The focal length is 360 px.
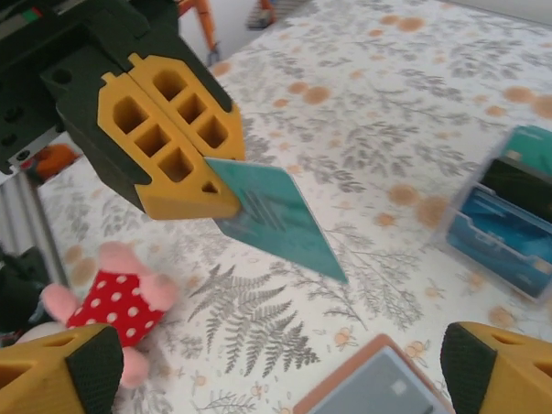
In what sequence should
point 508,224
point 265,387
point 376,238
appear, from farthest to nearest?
1. point 376,238
2. point 265,387
3. point 508,224

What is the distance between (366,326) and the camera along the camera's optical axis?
13.02 inches

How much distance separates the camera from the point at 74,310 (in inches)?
14.33

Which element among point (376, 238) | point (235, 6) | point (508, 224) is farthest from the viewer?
point (235, 6)

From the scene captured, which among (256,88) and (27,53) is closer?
(27,53)

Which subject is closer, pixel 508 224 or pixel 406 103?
pixel 508 224

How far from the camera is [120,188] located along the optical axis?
0.485 ft

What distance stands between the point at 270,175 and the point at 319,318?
0.266m

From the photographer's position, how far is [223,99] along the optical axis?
14.2cm

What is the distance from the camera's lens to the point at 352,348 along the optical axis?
1.059ft

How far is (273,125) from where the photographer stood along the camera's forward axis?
1.740 ft

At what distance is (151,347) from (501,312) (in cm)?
33.9

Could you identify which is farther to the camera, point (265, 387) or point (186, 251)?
point (186, 251)

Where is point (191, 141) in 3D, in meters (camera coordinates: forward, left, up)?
(0.134, 0.031, 0.024)

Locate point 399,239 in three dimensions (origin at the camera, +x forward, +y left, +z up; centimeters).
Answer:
(37.1, -12.8, -3.4)

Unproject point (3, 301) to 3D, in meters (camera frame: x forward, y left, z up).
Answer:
(0.401, 0.304, -0.106)

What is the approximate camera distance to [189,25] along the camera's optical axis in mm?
685

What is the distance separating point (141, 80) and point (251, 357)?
0.289 meters

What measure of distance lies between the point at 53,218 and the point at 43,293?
0.227 metres

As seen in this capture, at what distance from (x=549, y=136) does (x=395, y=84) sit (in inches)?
9.28

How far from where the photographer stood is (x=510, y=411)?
6.8 cm

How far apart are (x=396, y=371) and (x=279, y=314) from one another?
0.121 metres

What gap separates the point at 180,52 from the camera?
5.30 inches
